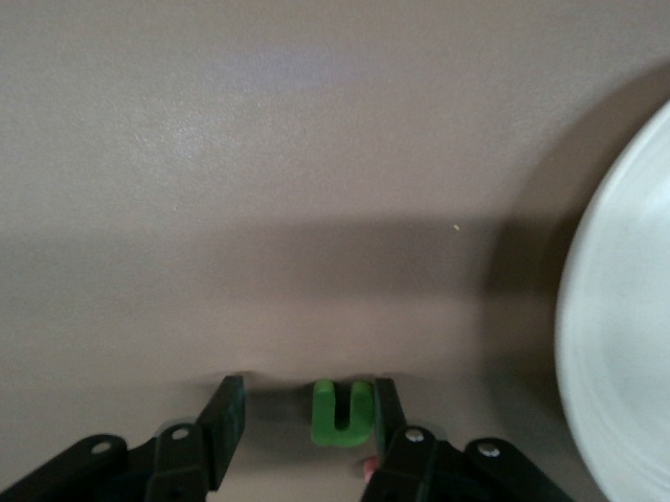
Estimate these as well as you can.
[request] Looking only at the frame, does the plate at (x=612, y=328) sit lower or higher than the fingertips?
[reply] higher
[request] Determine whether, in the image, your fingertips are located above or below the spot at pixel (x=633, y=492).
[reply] above
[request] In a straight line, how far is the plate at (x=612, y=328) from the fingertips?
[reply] roughly 0.119 m
